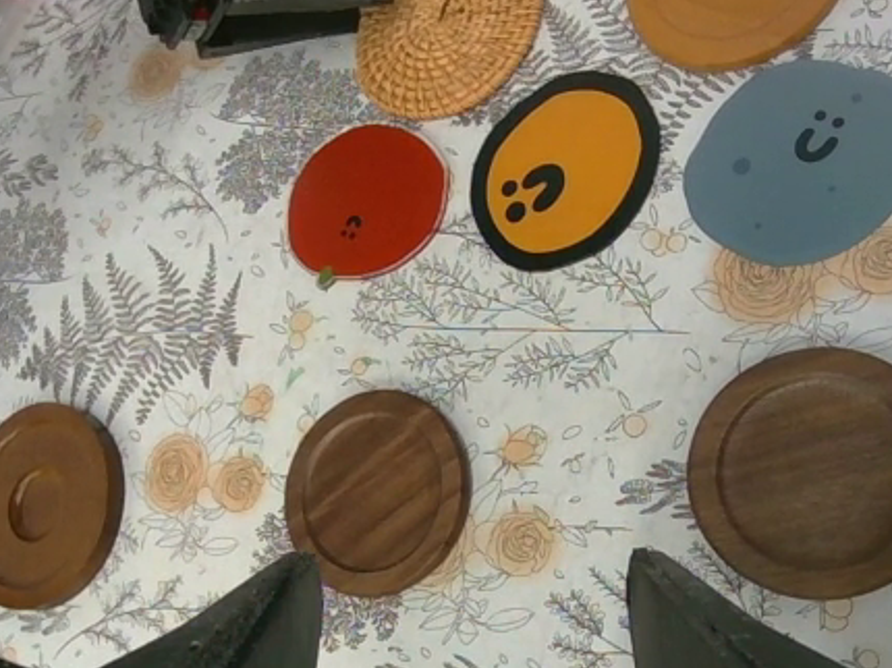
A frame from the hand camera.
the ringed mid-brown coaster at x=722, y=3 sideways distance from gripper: right: 10 cm
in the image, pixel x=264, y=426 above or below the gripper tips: above
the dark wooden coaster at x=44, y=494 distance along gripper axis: 20 cm
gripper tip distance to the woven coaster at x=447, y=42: 35 cm
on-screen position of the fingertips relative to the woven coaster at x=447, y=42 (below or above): below
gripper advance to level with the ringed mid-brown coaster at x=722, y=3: 29 cm
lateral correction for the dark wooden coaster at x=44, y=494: left
